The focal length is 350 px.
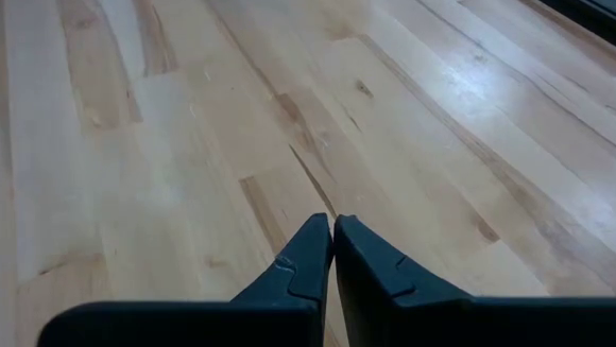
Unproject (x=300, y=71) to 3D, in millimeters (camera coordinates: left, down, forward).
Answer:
(7, -91, 308)

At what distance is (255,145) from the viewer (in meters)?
0.26

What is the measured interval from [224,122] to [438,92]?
0.18 m

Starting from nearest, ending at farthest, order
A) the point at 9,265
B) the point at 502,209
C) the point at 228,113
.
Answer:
the point at 9,265, the point at 502,209, the point at 228,113

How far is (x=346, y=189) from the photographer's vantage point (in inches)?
9.35

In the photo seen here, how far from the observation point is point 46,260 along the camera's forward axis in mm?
196

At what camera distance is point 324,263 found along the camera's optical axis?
0.234 feet

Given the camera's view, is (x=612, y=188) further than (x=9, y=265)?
Yes

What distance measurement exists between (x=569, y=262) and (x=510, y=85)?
16.9 centimetres

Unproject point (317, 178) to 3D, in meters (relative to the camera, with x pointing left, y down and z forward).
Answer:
(-0.006, 0.004, 0.241)

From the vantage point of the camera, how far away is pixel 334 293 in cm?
19.9

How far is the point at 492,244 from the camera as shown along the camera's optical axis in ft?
0.72

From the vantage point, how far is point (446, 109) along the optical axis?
0.29 m

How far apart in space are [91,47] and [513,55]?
40.4 centimetres

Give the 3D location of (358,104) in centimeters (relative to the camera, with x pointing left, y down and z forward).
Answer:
(-4.2, -5.7, 28.7)

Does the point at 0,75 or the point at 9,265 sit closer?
the point at 9,265

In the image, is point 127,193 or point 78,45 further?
point 78,45

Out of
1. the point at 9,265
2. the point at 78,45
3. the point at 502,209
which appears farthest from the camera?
the point at 78,45

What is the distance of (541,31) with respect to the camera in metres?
0.37

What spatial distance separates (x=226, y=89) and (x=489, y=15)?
306mm

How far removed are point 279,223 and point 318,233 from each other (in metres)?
0.14

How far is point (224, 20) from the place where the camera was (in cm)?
34.8

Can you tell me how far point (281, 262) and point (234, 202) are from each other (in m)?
0.16
